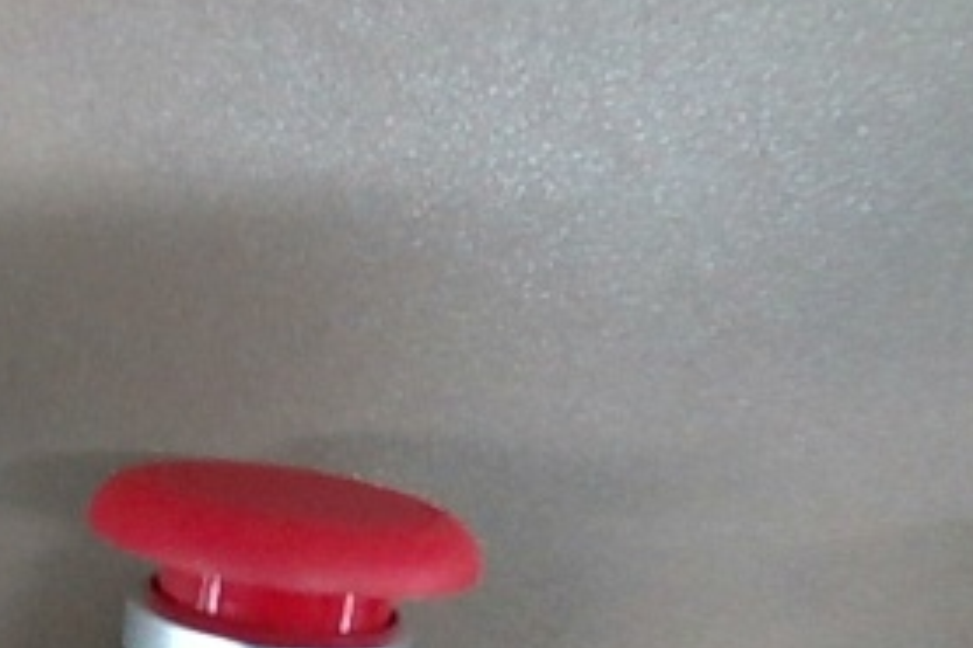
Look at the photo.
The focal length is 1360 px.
Input: what length is the red-capped button
Use cm.
Output: 3.6
Input: How far into the scene is the red-capped button, counting from the camera? Use cm.
Output: 12.5
